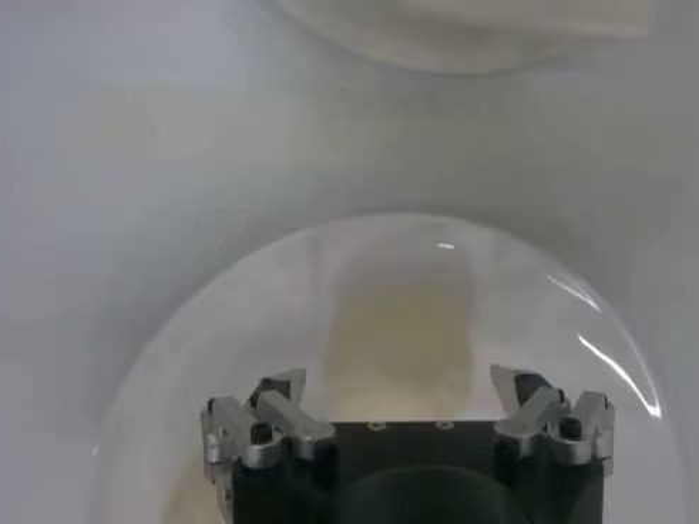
Let me know the depth of point (295, 54). (Unit: centimetres) Number only.
26.1
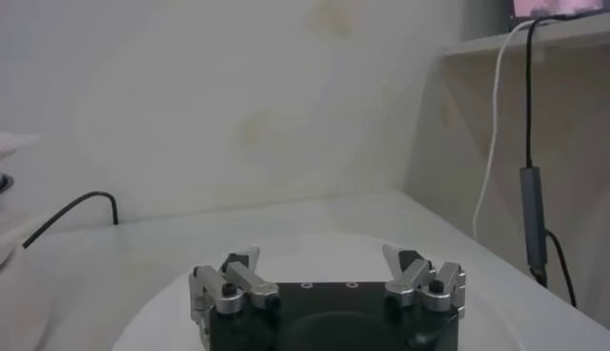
Let me know the depth of point (443, 255). (Unit: centimetres) Number only.
38.6
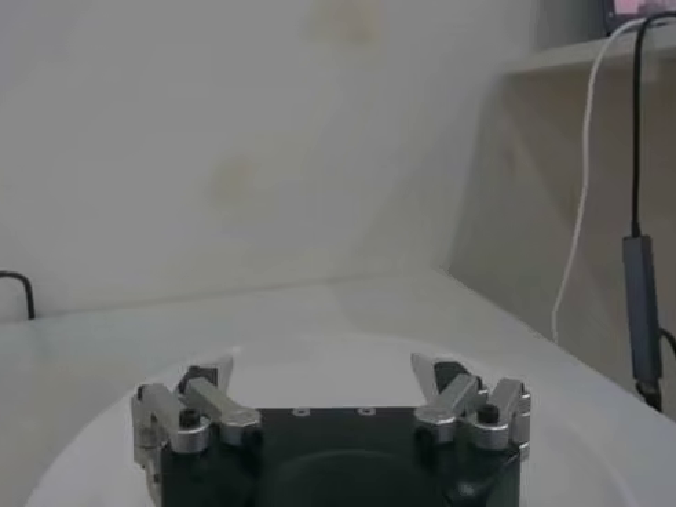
Let me know the depth of point (145, 189). (Unit: centimetres) Number only.
51.0
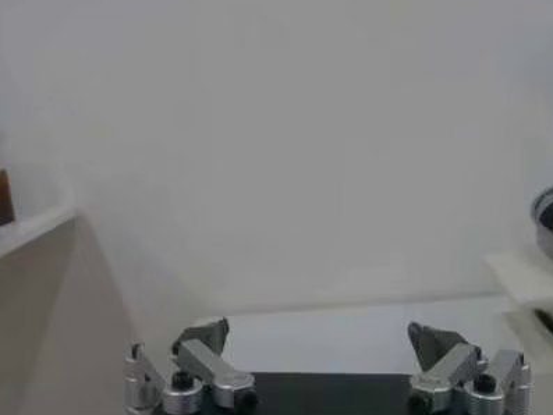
Let me know the depth of point (56, 315). (Unit: centimetres) Number only.
82.4
